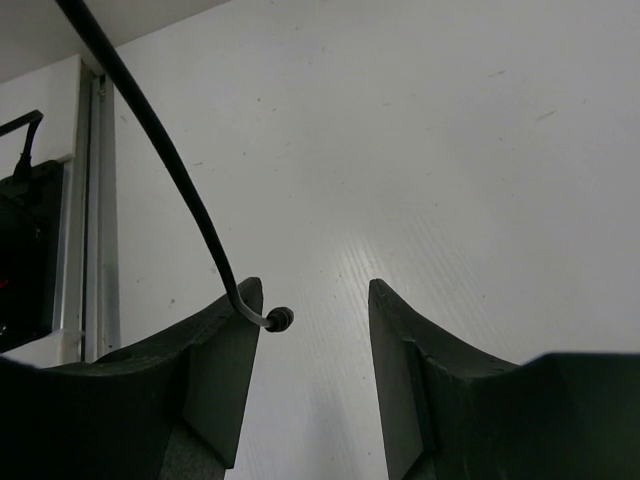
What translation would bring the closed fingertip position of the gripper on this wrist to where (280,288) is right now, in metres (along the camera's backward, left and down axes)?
(-0.141, 0.030, 0.019)

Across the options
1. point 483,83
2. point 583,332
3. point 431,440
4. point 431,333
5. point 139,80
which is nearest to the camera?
point 431,440

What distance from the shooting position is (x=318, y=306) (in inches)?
10.91

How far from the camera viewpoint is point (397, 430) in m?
0.084

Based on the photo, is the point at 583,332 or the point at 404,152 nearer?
the point at 583,332

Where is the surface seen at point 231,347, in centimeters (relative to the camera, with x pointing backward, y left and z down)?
(-10.3, 2.6, 2.9)

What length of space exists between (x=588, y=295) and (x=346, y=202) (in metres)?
0.178

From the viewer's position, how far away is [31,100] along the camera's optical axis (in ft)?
1.579

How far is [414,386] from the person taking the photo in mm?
68

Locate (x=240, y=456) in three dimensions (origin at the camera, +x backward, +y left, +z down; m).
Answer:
(-0.239, 0.054, 0.135)

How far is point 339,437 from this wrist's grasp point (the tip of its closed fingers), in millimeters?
131

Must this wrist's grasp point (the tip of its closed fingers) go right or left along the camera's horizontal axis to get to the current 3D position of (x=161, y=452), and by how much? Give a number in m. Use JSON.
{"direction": "left", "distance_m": 0.023}

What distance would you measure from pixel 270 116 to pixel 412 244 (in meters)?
0.198

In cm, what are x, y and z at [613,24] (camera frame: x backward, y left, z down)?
(-35.6, -26.1, -19.5)

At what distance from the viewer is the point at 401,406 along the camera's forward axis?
80 mm

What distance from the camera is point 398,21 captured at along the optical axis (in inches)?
16.56

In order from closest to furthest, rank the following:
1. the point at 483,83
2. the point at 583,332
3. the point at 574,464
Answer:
the point at 574,464, the point at 583,332, the point at 483,83

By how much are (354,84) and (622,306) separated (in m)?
0.287

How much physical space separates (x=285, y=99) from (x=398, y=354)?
0.356 meters

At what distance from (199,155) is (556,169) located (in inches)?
12.21

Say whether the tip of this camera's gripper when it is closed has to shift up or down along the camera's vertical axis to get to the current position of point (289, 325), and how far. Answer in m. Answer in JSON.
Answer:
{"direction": "down", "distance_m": 0.039}

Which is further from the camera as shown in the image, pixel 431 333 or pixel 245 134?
pixel 245 134

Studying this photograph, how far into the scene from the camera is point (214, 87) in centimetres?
42.8

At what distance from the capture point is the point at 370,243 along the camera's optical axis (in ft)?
0.963

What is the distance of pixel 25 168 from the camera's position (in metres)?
0.396

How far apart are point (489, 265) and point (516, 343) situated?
0.177ft

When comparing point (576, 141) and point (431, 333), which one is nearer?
point (431, 333)
